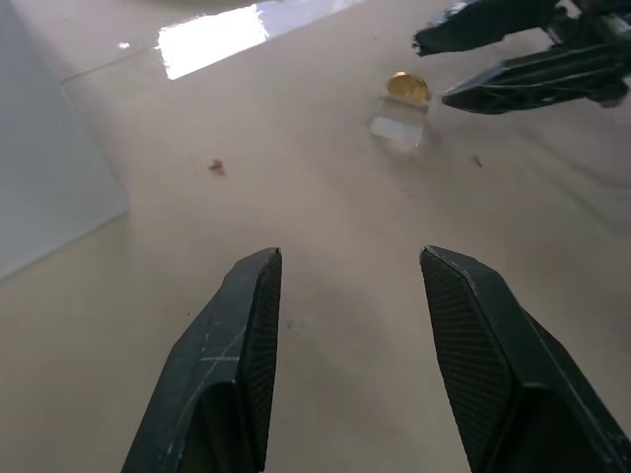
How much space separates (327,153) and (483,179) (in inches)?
3.47

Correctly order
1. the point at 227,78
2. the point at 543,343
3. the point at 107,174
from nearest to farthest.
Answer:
1. the point at 543,343
2. the point at 107,174
3. the point at 227,78

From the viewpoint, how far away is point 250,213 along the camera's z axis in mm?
195

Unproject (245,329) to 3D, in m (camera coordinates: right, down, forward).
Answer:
(-0.012, 0.016, 0.065)

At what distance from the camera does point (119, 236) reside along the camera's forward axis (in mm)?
184

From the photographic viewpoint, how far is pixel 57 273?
171mm

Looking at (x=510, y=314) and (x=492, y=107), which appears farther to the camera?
(x=492, y=107)

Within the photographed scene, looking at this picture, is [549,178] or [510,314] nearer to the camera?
[510,314]

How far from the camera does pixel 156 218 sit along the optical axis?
19.1 centimetres

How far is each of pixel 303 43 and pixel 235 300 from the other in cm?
25.5

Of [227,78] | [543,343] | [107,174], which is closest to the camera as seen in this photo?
[543,343]

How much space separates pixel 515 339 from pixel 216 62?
10.24 inches

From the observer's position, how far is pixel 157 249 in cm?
18.1

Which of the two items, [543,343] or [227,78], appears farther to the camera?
[227,78]

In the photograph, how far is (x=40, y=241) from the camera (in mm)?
172

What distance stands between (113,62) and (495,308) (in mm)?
283

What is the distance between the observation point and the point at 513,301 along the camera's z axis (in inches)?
2.72

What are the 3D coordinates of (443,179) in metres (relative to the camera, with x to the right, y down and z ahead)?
(0.070, -0.031, 0.214)

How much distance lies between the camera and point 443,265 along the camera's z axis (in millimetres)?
87

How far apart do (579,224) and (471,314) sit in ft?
0.572

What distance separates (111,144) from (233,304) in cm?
18.7

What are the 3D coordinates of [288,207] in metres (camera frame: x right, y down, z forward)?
(-0.014, -0.014, 0.198)

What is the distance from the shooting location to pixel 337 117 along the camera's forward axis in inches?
9.31
